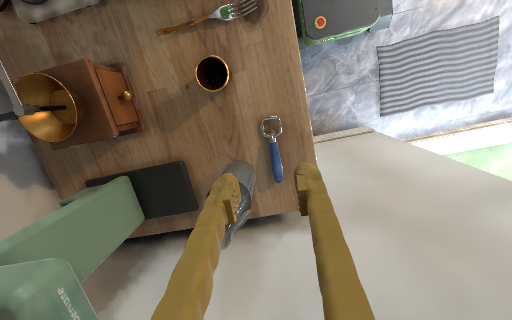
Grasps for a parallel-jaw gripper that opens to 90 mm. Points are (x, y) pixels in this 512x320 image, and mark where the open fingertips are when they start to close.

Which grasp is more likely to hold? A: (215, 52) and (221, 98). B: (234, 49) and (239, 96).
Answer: A

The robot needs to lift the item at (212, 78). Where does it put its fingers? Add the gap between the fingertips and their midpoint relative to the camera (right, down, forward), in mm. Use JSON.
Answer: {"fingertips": [[213, 97], [223, 54]], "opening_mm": 81, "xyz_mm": [-72, -162, 436]}

